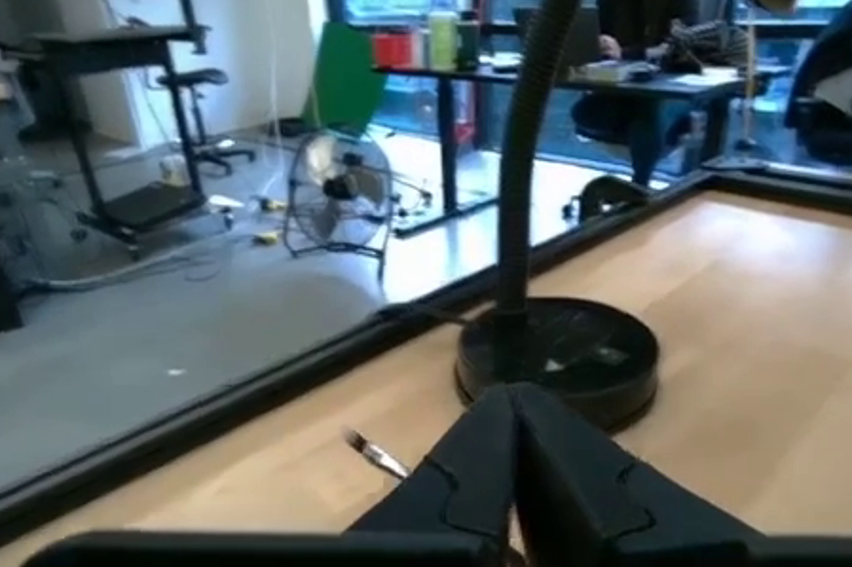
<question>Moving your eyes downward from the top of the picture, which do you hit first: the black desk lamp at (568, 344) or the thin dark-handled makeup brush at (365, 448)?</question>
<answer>the black desk lamp</answer>
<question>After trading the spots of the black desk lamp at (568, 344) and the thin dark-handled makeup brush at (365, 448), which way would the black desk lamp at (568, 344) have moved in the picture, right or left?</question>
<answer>left</answer>
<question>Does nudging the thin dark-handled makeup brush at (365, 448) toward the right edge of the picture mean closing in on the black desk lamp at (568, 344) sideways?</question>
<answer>yes</answer>
